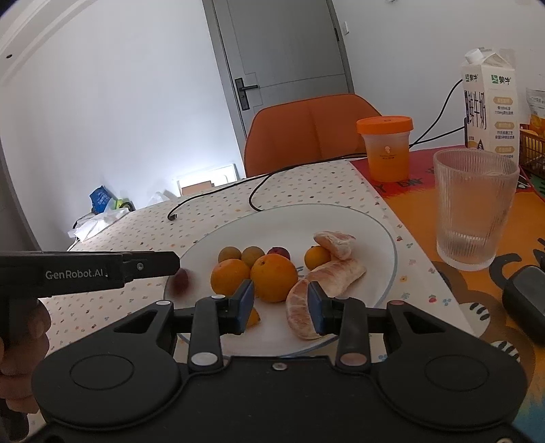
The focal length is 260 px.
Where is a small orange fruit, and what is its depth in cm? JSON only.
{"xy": [230, 273], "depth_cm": 21.7}
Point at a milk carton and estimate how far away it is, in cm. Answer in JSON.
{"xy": [487, 123], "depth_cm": 24.4}
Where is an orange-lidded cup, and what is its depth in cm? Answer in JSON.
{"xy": [385, 134], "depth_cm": 36.7}
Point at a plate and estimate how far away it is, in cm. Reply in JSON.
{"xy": [290, 228], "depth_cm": 29.3}
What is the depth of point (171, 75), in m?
1.456
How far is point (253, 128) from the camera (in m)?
0.748
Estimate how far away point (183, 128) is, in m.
1.646
